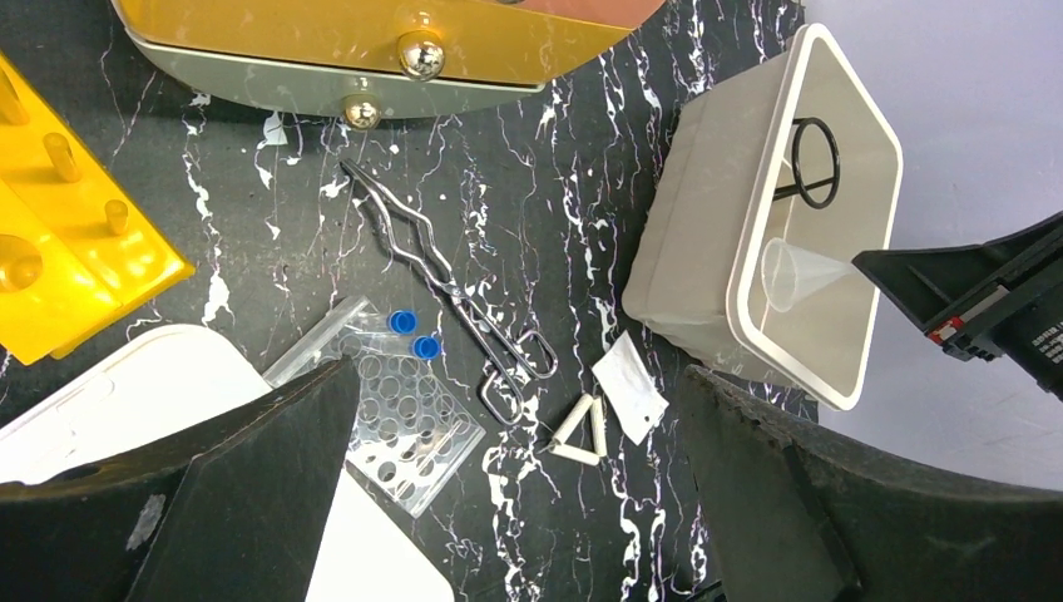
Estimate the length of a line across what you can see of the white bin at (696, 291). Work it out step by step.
True size: about 23.3 cm
Edge pixels: (666, 164), (889, 236)
Apparent size = sqrt((889 - 666)^2 + (236 - 164)^2) = 234 px
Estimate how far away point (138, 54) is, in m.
0.30
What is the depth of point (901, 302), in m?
0.38
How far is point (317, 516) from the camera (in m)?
0.12
